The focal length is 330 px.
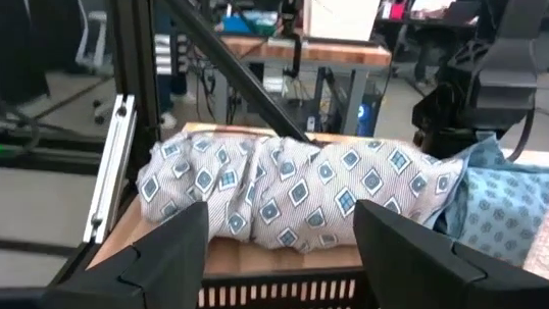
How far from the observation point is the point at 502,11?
0.311 metres

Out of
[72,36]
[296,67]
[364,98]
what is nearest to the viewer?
[296,67]

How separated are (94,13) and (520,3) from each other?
102.60 inches

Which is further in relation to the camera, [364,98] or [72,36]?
[72,36]

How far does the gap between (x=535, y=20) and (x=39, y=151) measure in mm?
560

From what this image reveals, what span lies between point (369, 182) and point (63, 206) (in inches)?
70.15

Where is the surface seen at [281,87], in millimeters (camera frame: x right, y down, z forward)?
(51, -553, 2759)

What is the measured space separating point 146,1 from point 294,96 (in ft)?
7.776

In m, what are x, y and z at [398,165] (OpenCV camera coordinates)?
(0.104, 0.010, 0.284)

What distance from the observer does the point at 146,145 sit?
36.1 centimetres

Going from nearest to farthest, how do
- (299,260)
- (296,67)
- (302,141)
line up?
(299,260)
(302,141)
(296,67)

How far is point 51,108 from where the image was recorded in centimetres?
273.9

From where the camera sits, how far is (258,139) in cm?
31.2

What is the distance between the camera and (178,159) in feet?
0.936

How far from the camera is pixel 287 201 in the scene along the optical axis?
27.1cm

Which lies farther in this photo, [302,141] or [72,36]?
[72,36]

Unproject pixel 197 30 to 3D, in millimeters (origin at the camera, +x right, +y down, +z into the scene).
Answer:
(-75, -121, 321)

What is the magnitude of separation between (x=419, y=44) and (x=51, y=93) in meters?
3.975

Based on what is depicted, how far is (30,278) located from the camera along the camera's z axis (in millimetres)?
1211

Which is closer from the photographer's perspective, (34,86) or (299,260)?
(299,260)

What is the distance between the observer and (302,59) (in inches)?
52.65

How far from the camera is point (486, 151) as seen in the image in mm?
336

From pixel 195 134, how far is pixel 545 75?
528.0 cm
